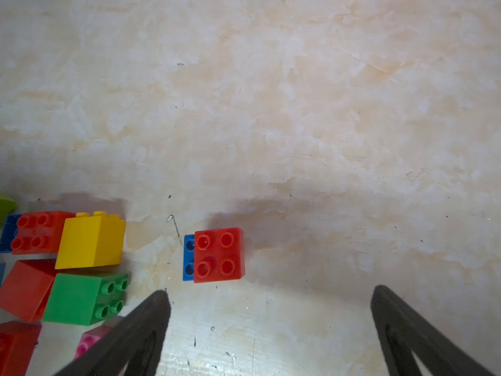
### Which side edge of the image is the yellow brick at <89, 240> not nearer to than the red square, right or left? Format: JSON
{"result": "right"}

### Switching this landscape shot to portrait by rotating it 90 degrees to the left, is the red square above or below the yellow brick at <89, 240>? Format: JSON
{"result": "above"}

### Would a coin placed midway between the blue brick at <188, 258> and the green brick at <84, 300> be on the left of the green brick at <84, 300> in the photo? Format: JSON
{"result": "no"}

